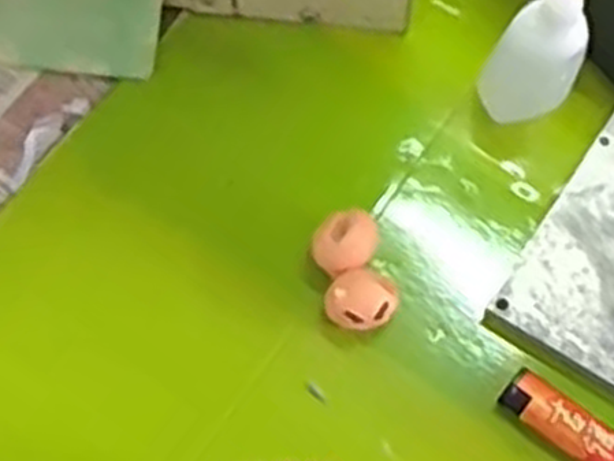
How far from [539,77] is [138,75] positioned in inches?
7.37

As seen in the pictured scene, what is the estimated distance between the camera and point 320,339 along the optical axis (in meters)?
0.447

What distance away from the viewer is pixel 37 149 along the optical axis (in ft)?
1.604

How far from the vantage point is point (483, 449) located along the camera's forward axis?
42.7 cm

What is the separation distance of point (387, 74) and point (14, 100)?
18.1 cm

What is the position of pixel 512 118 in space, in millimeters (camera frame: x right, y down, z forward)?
(95, -52, 483)

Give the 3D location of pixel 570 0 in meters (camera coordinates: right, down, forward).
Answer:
(0.107, -0.093, 0.425)

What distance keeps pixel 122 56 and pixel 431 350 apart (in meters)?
0.202

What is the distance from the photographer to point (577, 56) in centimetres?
45.4

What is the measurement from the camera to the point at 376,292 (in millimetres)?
438

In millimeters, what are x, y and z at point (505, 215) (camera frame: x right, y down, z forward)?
(91, -7, 474)

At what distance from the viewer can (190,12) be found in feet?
1.687

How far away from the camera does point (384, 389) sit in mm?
438

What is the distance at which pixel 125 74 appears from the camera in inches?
19.83

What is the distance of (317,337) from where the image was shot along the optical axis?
448 mm
